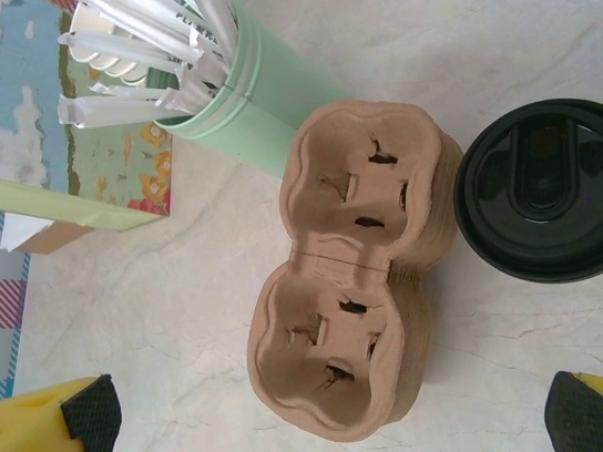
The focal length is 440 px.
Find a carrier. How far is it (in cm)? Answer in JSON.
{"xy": [346, 266], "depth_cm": 26.9}
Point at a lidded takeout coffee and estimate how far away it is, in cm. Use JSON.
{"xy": [558, 187], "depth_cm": 19.6}
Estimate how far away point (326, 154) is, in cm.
30.6
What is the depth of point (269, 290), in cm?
29.7
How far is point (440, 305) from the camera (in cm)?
33.6
